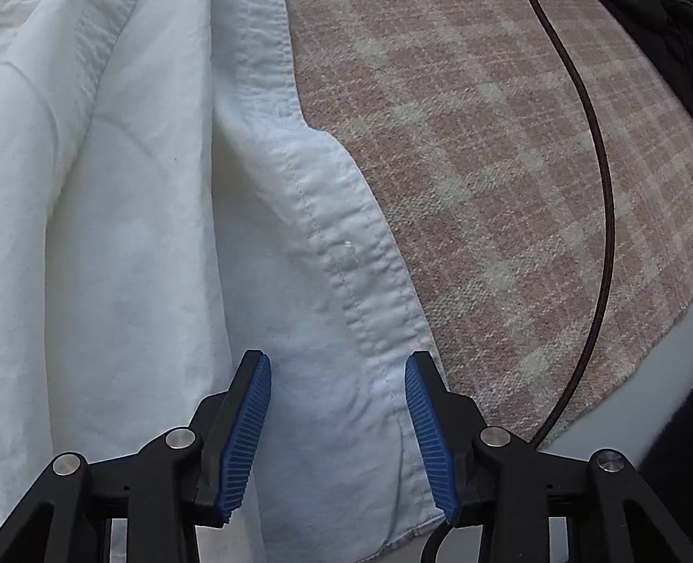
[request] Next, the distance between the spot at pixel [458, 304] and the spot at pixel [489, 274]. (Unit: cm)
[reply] 2.0
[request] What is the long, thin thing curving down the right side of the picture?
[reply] A dark cord or cable
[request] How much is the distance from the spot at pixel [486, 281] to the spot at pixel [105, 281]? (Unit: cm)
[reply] 14.3
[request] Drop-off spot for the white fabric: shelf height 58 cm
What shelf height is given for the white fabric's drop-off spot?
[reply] The shelf height given is 58 cm.
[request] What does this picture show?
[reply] A black gripper with blue-padded fingers is positioned over a white piece of fabric, with a pinkish-brown checked cloth beside it.
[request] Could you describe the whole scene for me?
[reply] White fabric with stitched edges lies in loose folds across the left and middle, next to a pinkish-brown checked cloth on the right. A thin dark cable curves down over the checked cloth. At the bottom, two black gripper fingers with ridged blue pads reach in over the white fabric.
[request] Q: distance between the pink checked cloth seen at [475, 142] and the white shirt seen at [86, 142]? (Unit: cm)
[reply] 16.4
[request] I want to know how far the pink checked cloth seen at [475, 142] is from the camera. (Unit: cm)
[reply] 16.6
